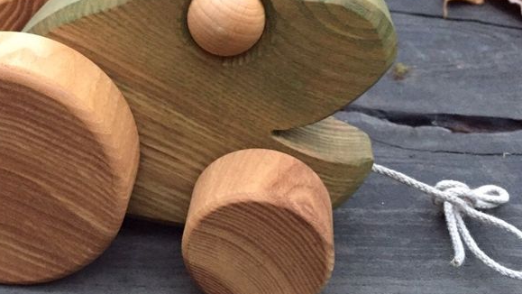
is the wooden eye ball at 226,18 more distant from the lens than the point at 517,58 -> Nope
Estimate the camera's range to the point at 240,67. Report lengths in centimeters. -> 39.2
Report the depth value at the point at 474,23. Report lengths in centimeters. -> 57.7
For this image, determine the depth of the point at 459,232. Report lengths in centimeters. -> 43.1
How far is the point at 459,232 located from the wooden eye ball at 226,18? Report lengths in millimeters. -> 127
